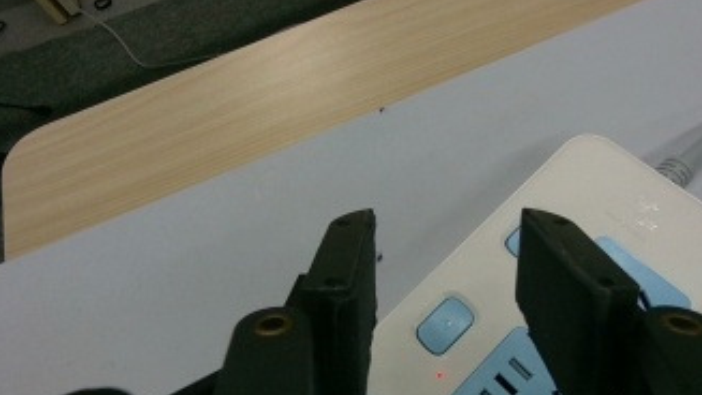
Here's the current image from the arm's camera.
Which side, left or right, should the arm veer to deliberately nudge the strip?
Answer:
right
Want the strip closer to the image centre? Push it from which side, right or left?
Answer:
right
